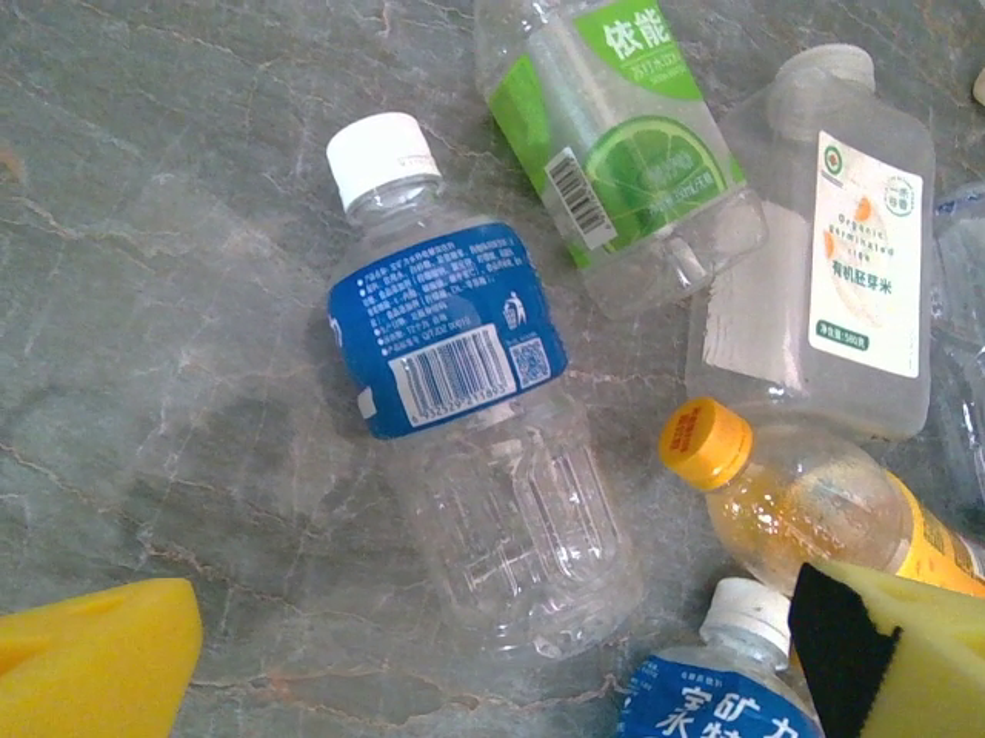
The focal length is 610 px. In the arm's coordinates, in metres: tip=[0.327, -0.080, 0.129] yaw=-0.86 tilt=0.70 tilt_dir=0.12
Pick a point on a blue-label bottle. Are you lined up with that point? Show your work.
Blue-label bottle: at (462, 400)
Going straight down, the gripper lands at: (346, 513)
Error right in the picture ≈ 0.017 m
Error up in the picture ≈ 0.034 m
Picture right, in the arm's axes = (cos(yaw), sin(yaw)) = (cos(-0.86), sin(-0.86)) = (0.652, -0.758)
Picture up, in the arm's axes = (-sin(yaw), cos(yaw)) = (0.758, 0.652)
Move = error right × picture right + error up × picture up = 0.017 × (0.652, -0.758) + 0.034 × (0.758, 0.652) = (0.037, 0.009) m
New position = tip + move = (0.327, -0.080) + (0.037, 0.009) = (0.364, -0.071) m
Distance to move = √(0.037² + 0.009²) = 0.038 m
Lined up (within 0.02 m)? 0.038 ≥ 0.02, so no
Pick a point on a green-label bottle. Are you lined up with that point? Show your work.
Green-label bottle: at (631, 139)
Going straight down, the gripper lands at: (346, 513)
Error right in the picture ≈ 0.077 m
Error up in the picture ≈ 0.118 m
Picture right, in the arm's axes = (cos(yaw), sin(yaw)) = (cos(-0.86), sin(-0.86)) = (0.652, -0.758)
Picture up, in the arm's axes = (-sin(yaw), cos(yaw)) = (0.758, 0.652)
Move = error right × picture right + error up × picture up = 0.077 × (0.652, -0.758) + 0.118 × (0.758, 0.652) = (0.140, 0.019) m
New position = tip + move = (0.327, -0.080) + (0.140, 0.019) = (0.467, -0.061) m
Distance to move = √(0.140² + 0.019²) = 0.141 m
Lined up (within 0.02 m)? 0.141 ≥ 0.02, so no
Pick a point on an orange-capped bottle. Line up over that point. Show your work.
Orange-capped bottle: at (801, 492)
Going straight down, the gripper lands at: (346, 513)
Error right in the picture ≈ 0.147 m
Error up in the picture ≈ 0.004 m
Picture right, in the arm's axes = (cos(yaw), sin(yaw)) = (cos(-0.86), sin(-0.86)) = (0.652, -0.758)
Picture up, in the arm's axes = (-sin(yaw), cos(yaw)) = (0.758, 0.652)
Move = error right × picture right + error up × picture up = 0.147 × (0.652, -0.758) + 0.004 × (0.758, 0.652) = (0.099, -0.109) m
New position = tip + move = (0.327, -0.080) + (0.099, -0.109) = (0.426, -0.189) m
Distance to move = √(0.099² + (-0.109)²) = 0.147 m
Lined up already (within 0.02 m)? 0.147 ≥ 0.02, so no
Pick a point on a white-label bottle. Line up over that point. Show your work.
White-label bottle: at (831, 262)
Going straight down, the gripper lands at: (346, 513)
Error right in the picture ≈ 0.169 m
Error up in the picture ≈ 0.089 m
Picture right, in the arm's axes = (cos(yaw), sin(yaw)) = (cos(-0.86), sin(-0.86)) = (0.652, -0.758)
Picture up, in the arm's axes = (-sin(yaw), cos(yaw)) = (0.758, 0.652)
Move = error right × picture right + error up × picture up = 0.169 × (0.652, -0.758) + 0.089 × (0.758, 0.652) = (0.178, -0.070) m
New position = tip + move = (0.327, -0.080) + (0.178, -0.070) = (0.505, -0.150) m
Distance to move = √(0.178² + (-0.070)²) = 0.191 m
Lined up already (within 0.02 m)? 0.191 ≥ 0.02, so no
